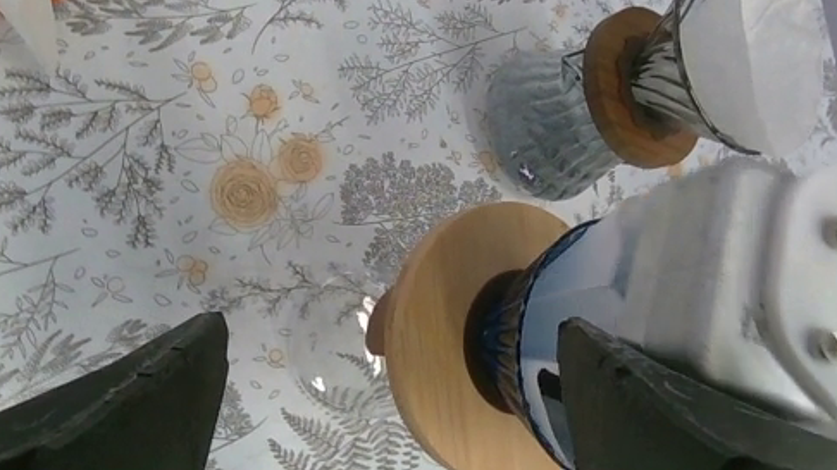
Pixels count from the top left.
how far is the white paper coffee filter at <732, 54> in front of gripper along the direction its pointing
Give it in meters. Something like 0.196m.
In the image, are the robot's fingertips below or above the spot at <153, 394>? The robot's fingertips appear above the spot at <153, 394> in the image.
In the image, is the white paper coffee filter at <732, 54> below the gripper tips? No.
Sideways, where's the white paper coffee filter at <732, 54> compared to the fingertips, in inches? About 6.4in right.
